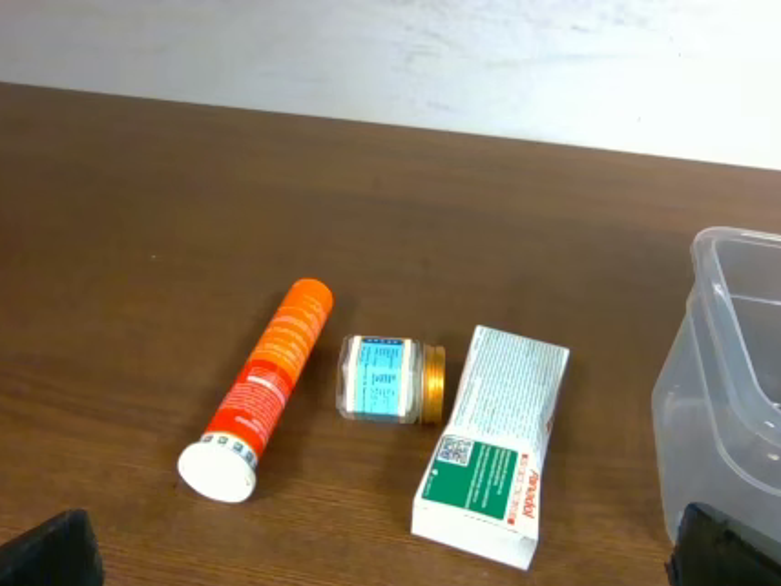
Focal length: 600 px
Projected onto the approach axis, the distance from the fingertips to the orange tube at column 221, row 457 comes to 13.2 centimeters.
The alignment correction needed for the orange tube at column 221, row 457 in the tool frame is 7.2 centimeters left and 8.8 centimeters down.
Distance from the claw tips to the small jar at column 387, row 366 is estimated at 18.9 centimeters.
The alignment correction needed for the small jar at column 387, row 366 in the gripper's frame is 0.2 centimeters left and 6.8 centimeters down.
